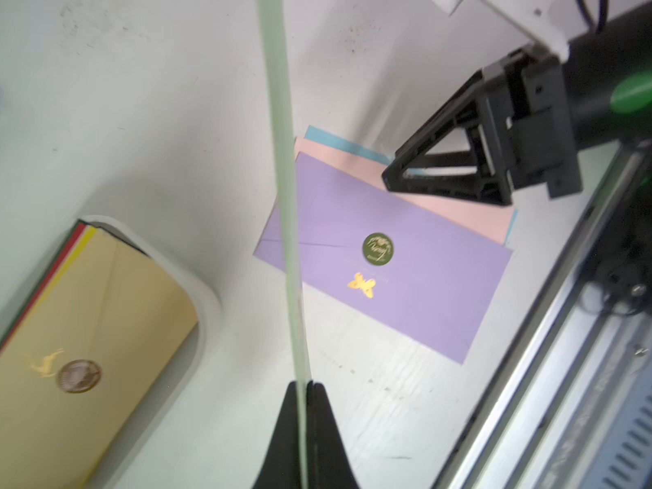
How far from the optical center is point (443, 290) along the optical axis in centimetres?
26.8

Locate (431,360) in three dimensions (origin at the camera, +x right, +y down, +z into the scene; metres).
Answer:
(0.097, 0.102, 0.263)

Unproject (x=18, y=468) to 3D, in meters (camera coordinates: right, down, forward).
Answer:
(-0.244, 0.166, 0.207)

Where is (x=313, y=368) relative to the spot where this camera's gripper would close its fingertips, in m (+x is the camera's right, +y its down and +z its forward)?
(-0.008, 0.062, 0.168)

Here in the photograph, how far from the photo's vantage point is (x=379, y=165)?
0.280 meters

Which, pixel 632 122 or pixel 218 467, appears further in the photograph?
pixel 218 467

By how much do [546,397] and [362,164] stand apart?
0.263 meters

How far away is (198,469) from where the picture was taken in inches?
10.19

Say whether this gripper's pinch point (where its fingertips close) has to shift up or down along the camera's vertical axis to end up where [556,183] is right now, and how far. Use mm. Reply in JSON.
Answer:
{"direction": "up", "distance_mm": 79}

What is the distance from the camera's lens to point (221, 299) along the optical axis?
0.894 feet

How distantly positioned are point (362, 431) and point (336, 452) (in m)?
0.228

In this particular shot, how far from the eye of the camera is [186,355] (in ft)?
0.877

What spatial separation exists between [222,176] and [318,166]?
0.102 meters

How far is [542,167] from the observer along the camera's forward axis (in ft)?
0.482

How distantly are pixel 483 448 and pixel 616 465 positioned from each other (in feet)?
0.352

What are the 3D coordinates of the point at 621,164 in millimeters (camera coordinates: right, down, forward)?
(280, -72, 274)

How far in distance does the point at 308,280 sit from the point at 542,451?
0.824ft

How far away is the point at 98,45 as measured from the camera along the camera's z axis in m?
0.307

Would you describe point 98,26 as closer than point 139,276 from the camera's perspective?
No

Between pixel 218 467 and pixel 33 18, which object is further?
pixel 33 18

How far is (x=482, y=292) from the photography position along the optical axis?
0.267m

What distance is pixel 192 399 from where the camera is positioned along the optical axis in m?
0.265

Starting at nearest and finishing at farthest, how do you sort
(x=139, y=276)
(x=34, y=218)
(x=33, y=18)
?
(x=139, y=276) < (x=34, y=218) < (x=33, y=18)

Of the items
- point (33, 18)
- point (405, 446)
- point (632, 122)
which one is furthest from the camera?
point (33, 18)

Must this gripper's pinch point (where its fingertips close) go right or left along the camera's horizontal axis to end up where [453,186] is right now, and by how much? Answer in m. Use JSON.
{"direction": "right", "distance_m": 0.087}

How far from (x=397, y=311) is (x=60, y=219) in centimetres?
37.2

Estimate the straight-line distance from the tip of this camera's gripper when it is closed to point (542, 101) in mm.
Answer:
162
